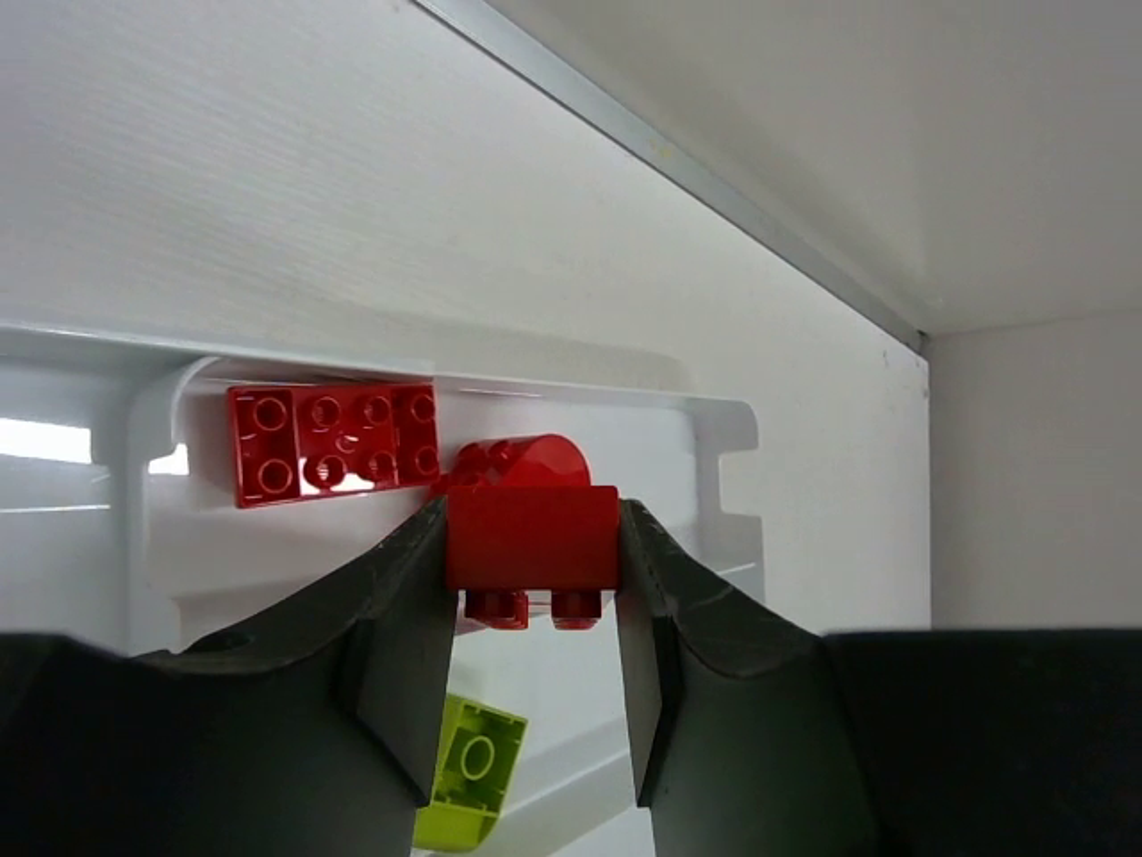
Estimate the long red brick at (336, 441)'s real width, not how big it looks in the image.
approximately 1.2 in
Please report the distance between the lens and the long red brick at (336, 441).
approximately 7.7 in
